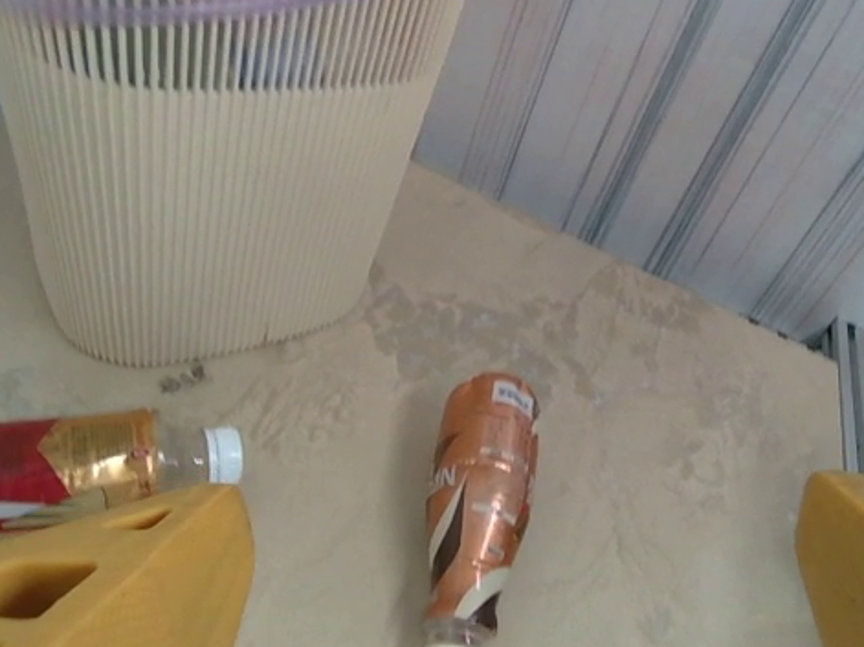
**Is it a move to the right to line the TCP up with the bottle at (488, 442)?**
No

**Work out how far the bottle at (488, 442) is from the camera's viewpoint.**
Around 38.8 cm

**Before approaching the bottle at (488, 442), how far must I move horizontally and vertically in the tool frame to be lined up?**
Left by 1.5 cm and down by 19.4 cm

